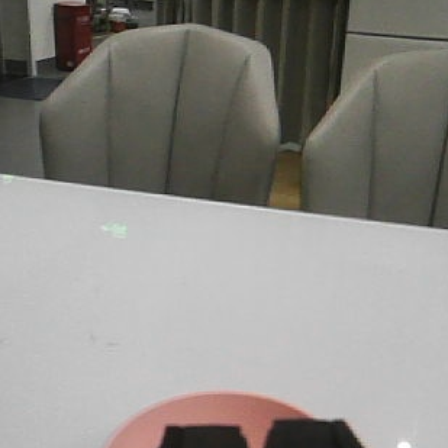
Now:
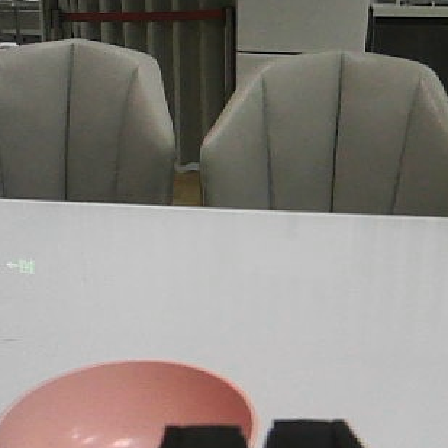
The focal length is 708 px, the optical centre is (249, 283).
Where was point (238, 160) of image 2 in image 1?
[341, 158]
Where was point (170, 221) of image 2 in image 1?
[270, 225]
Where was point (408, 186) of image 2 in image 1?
out of view
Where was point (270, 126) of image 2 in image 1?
[377, 125]
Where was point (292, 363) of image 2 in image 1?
[386, 399]
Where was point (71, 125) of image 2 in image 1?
[179, 111]
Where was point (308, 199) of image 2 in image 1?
[409, 201]
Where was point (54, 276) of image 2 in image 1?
[156, 278]
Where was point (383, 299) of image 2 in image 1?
out of view
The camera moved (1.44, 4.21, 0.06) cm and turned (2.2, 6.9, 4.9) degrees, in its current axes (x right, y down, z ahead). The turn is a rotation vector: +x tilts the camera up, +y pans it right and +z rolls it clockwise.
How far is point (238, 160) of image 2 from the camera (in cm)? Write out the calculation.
Same point in image 1: (341, 158)
Lens distortion: small
With the camera's turn undone = (341, 158) rotated by (-2.2, -6.9, -4.9) degrees = (245, 183)
Shift in y = 183 - 160 = 23 px
Pixels from centre = 183 - 283 = -100 px
Depth = (focal length * move down - pixels from centre * move ahead) / shift = (708 * 4.21 - (-100) * 0.06) / 23 = (2980.68 - (-6)) / 23 = 2986.68 / 23 = 129.9 cm
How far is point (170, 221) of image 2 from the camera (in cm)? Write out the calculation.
Same point in image 1: (270, 225)
Lens distortion: small
With the camera's turn undone = (270, 225) rotated by (-2.2, -6.9, -4.9) degrees = (181, 254)
Shift in y = 254 - 221 = 33 px
Pixels from centre = 254 - 283 = -29 px
Depth = (focal length * move down - pixels from centre * move ahead) / shift = (708 * 4.21 - (-29) * 0.06) / 33 = (2980.68 - (-1.74)) / 33 = 2982.42 / 33 = 90.4 cm
